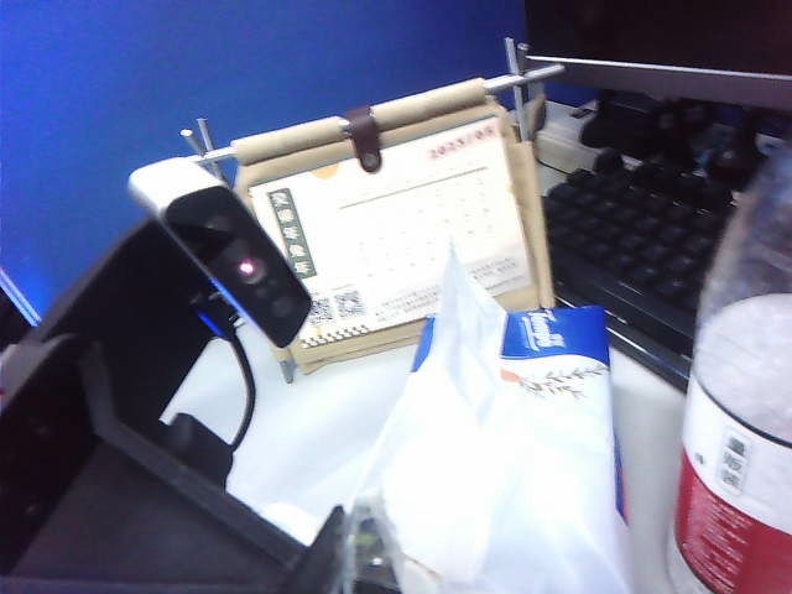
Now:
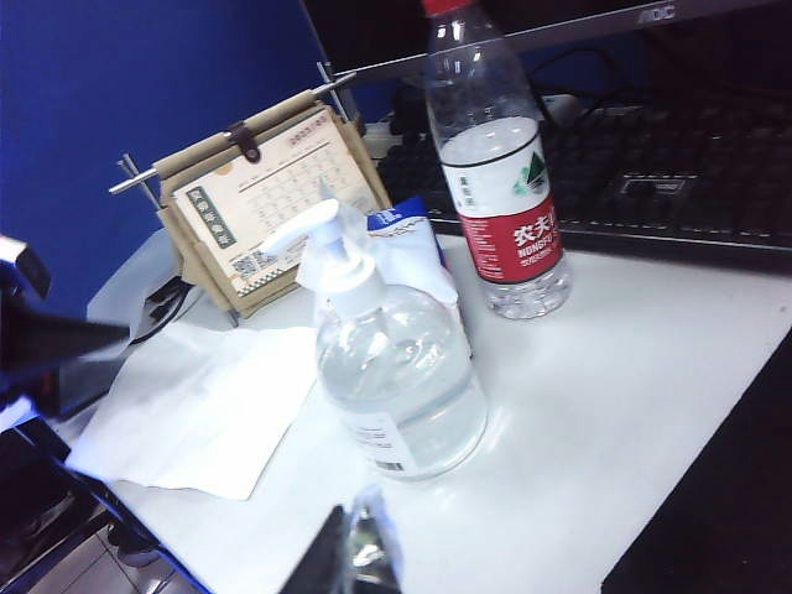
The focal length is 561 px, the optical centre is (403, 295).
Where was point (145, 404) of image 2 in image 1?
hidden
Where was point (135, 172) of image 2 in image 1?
[207, 147]
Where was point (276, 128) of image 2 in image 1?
[416, 127]
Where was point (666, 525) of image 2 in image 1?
out of view
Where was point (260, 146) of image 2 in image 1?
[385, 151]
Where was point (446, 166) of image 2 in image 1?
[704, 394]
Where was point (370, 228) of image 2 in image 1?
[506, 350]
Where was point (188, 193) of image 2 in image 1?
[270, 194]
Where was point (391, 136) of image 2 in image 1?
[580, 146]
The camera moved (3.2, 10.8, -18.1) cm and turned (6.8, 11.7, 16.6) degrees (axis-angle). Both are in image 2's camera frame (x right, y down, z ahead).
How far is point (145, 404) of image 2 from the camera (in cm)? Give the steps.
Match in image 1: hidden, so can't triangulate
Depth by eye ≈ 49.3 cm
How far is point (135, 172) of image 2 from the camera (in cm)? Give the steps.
Match in image 1: (207, 147)
Lens distortion: small
Corrected for the turn = (207, 147) rotated by (-6.8, -11.7, -16.6) degrees = (44, 288)
Shift in y = 288 − 172 = 116 px
Pixels from centre = 288 − 295 = -7 px
Depth = (focal length × move down − pixels from centre × move ahead) ÷ shift = (561 × 10.8 − (-7) × (-18.1)) ÷ 116 = (6058.8 − 126.7) ÷ 116 = 5932.1 ÷ 116 = 51.1 cm
